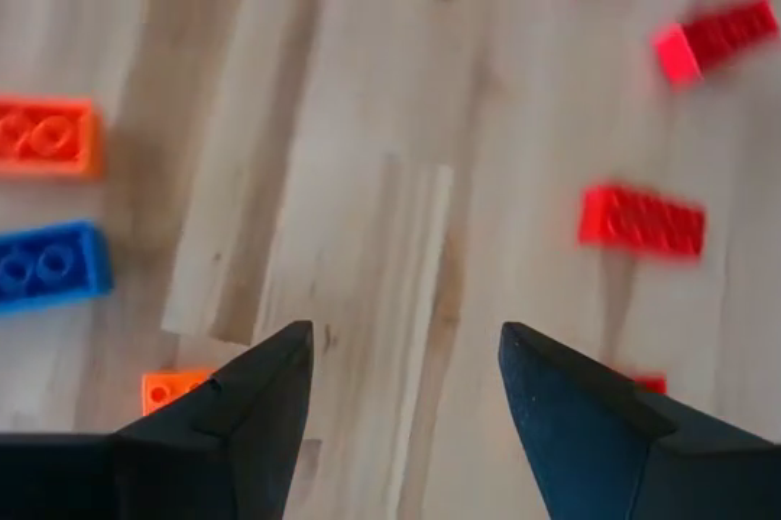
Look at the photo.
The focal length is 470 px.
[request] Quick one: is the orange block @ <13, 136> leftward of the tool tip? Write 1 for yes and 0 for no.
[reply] 1
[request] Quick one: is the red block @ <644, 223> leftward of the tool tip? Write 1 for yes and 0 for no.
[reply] 0
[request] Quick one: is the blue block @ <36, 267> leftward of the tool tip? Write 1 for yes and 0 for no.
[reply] 1
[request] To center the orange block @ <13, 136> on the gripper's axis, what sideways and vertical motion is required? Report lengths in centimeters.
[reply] You'd move 17.0 centimeters left and 3.8 centimeters up.
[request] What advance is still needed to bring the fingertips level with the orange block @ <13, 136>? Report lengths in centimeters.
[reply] 11.7 centimeters from the fingertips.
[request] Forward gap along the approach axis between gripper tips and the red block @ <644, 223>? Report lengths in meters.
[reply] About 0.145 meters.
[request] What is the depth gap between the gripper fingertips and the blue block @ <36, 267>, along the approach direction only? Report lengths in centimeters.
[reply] Looks like 9.3 centimeters.
